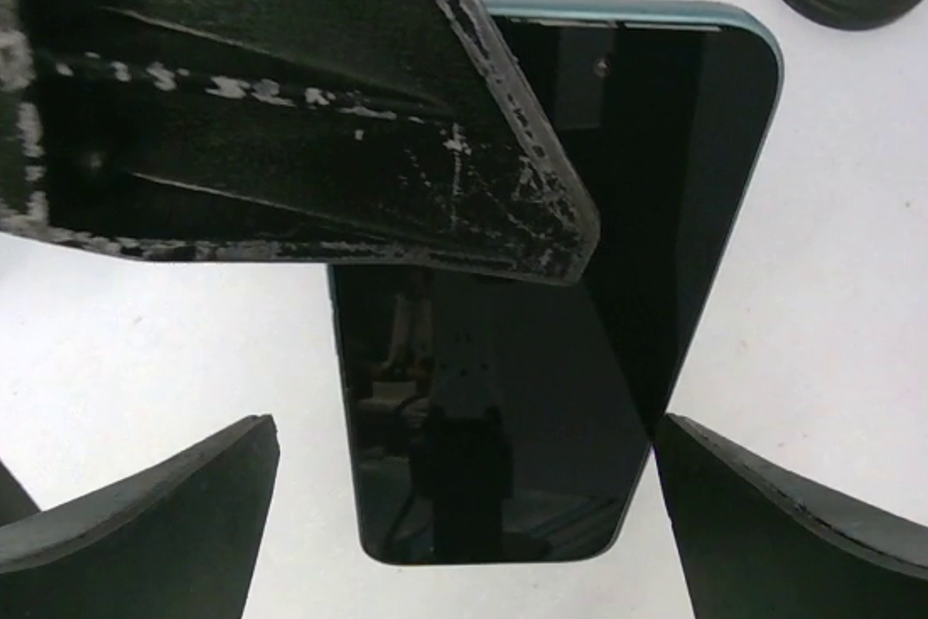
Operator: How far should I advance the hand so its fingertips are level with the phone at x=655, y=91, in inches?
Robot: 0.6
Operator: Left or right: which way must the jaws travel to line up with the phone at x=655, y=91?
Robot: right
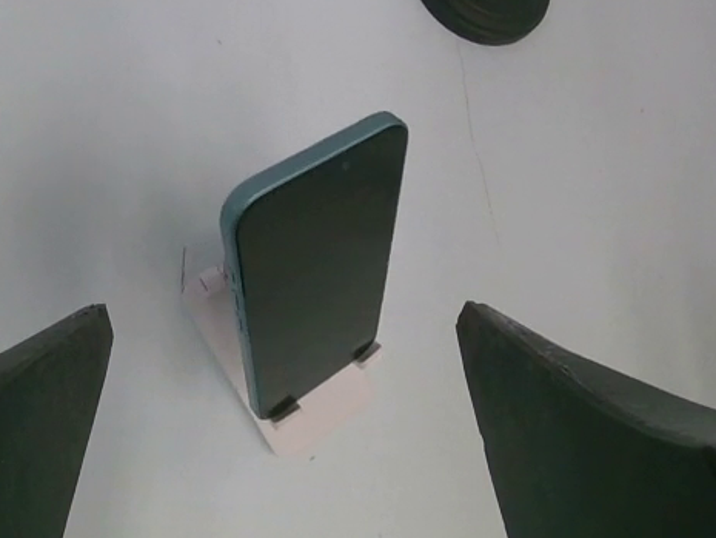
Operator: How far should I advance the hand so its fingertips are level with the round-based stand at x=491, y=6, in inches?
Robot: 12.4
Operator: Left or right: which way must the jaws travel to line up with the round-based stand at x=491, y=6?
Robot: right
